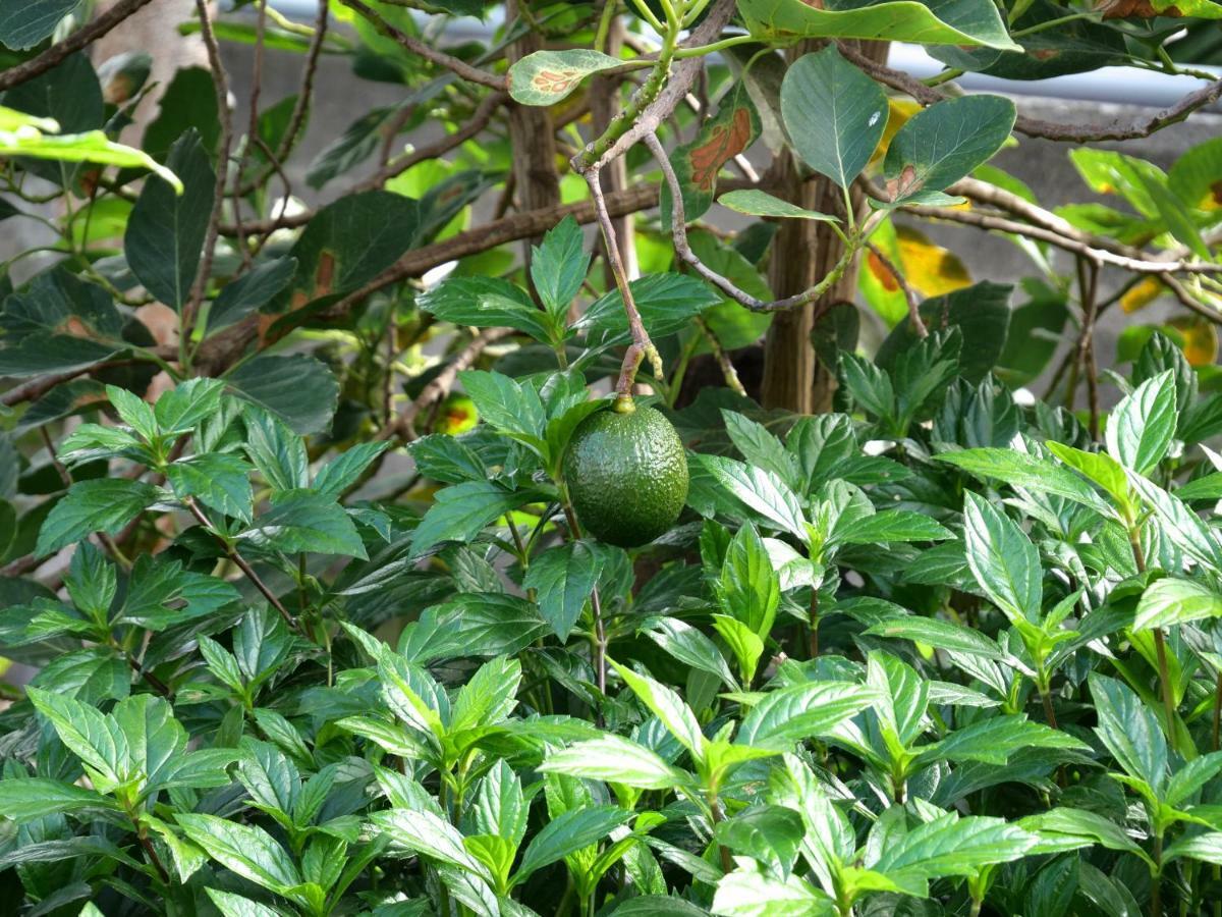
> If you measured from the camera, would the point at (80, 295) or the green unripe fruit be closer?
From the camera's viewpoint, the closer of the point at (80, 295) and the green unripe fruit is the green unripe fruit.
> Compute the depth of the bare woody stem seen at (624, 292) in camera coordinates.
The z-distance from the camera to the bare woody stem seen at (624, 292) is 115.5 cm.
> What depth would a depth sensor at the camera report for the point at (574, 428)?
The depth of the point at (574, 428) is 116.1 cm.
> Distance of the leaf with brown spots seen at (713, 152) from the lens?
In this image, the depth of the leaf with brown spots seen at (713, 152) is roughly 142.3 cm.
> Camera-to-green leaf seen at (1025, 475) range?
In camera coordinates, the green leaf seen at (1025, 475) has a depth of 107.7 cm.
